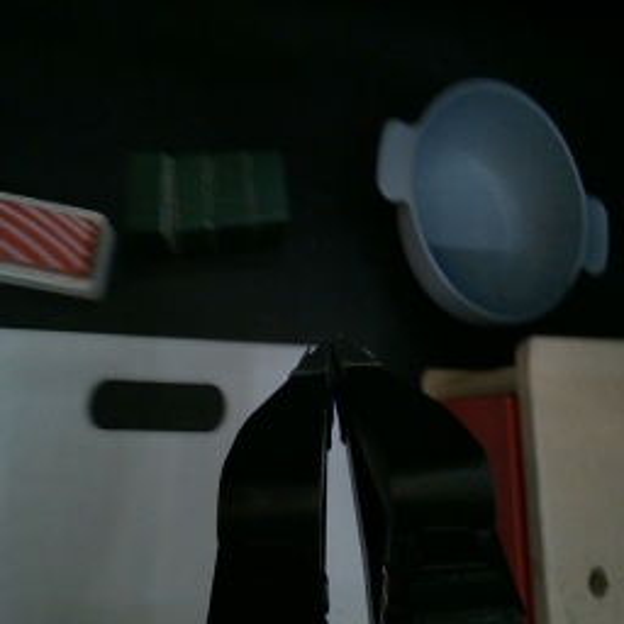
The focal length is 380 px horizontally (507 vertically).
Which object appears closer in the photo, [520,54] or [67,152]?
[67,152]

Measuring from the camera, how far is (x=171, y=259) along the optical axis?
0.963ft

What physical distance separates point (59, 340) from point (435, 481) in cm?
27.9

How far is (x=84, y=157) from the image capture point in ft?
0.97

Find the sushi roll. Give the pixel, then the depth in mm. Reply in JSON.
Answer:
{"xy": [210, 196], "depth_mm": 278}

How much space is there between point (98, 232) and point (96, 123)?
0.258 feet

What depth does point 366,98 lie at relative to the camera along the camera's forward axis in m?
0.36

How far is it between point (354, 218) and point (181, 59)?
184 mm

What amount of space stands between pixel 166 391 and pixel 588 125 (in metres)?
0.46

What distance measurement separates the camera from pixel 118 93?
314 millimetres

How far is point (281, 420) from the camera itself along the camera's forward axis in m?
0.09

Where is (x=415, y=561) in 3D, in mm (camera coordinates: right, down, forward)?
(19, 33, 68)

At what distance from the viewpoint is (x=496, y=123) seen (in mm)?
333

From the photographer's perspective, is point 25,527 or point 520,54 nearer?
point 25,527

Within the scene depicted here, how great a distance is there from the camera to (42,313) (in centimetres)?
26.8

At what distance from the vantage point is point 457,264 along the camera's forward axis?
0.33 meters

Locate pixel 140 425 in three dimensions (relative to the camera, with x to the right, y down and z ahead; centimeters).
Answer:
(-11.8, 5.8, 26.0)

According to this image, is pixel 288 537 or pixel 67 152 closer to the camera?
pixel 288 537

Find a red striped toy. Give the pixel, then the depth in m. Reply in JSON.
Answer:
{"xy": [49, 240], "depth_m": 0.269}
